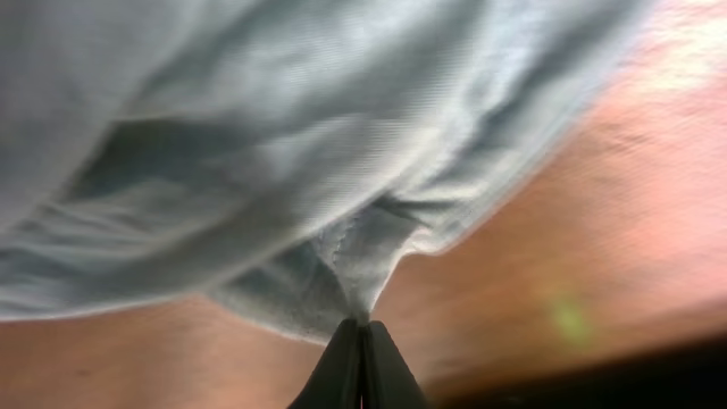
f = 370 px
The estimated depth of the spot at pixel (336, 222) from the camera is 0.11 metres.
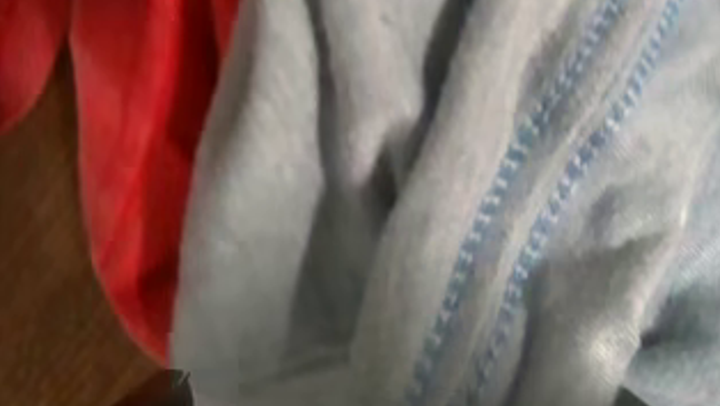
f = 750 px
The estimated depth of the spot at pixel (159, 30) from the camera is 0.11 metres.
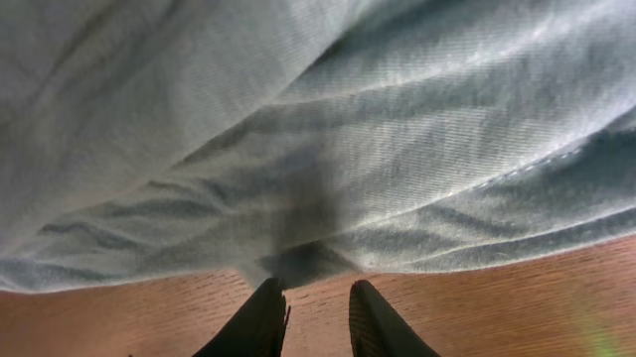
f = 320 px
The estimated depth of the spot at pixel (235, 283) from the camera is 0.12 metres.
